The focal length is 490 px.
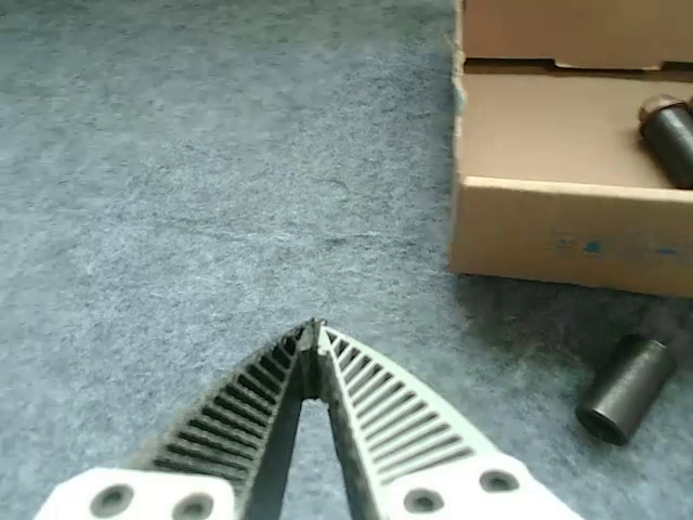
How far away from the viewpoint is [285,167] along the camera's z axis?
24.6 centimetres

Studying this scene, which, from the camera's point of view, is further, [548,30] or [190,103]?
[190,103]

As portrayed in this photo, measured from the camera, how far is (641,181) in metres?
0.214

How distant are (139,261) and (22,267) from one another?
5.8 centimetres

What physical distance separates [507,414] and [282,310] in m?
0.095

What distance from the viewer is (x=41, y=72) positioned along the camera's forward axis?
31.0 centimetres

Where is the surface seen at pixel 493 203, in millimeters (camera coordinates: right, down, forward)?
(47, -18, 157)

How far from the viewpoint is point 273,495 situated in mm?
91

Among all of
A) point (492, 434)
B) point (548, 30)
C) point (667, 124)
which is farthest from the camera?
point (548, 30)

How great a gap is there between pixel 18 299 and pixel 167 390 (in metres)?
0.090

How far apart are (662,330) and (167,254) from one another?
0.679 feet

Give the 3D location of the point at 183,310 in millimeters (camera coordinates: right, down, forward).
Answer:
(-70, 22, 209)

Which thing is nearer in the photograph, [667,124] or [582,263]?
[582,263]

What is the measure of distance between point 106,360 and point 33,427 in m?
0.035

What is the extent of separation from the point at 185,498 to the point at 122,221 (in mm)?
196

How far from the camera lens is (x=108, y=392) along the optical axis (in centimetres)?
19.4

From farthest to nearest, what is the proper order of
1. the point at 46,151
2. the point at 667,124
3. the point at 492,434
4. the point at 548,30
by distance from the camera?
the point at 46,151 > the point at 548,30 > the point at 667,124 > the point at 492,434

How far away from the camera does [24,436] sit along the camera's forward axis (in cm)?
18.8

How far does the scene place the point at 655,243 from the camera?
15.9 cm

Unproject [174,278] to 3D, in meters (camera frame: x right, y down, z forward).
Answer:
(-0.077, 0.008, 0.218)

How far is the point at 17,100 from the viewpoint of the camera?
11.73 inches

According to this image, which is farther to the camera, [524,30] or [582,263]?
[524,30]

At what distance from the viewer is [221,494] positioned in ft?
0.235
